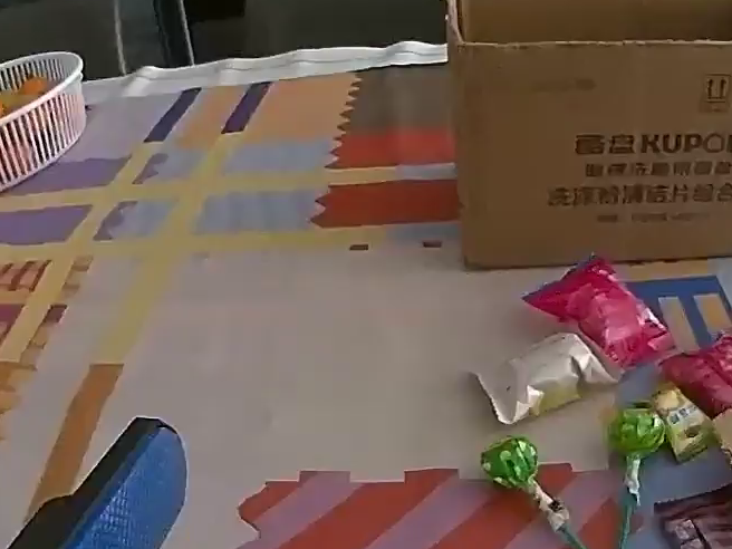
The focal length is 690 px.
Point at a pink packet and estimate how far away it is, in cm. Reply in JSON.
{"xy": [589, 298], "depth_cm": 35.8}
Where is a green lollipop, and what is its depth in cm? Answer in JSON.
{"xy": [639, 434], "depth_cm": 29.3}
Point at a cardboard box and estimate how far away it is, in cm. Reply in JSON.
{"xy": [627, 117], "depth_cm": 37.0}
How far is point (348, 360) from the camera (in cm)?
37.1
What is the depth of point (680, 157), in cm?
38.4
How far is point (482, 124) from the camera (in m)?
0.37
